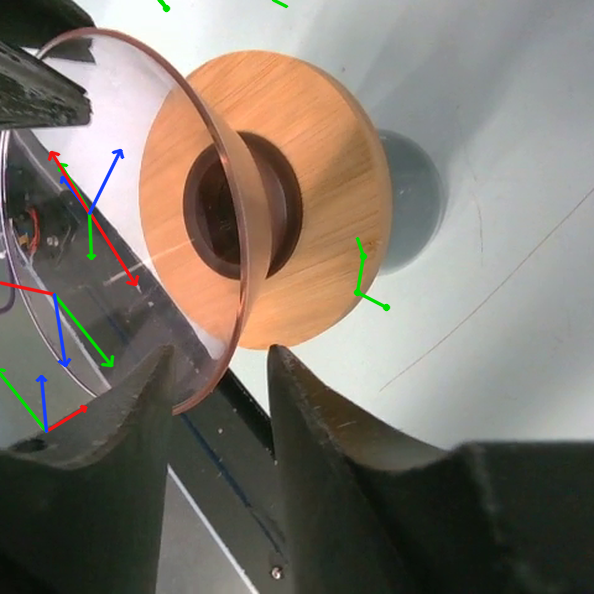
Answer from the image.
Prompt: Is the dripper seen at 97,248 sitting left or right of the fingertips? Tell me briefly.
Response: The answer is left.

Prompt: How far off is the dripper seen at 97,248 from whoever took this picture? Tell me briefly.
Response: About 202 mm.

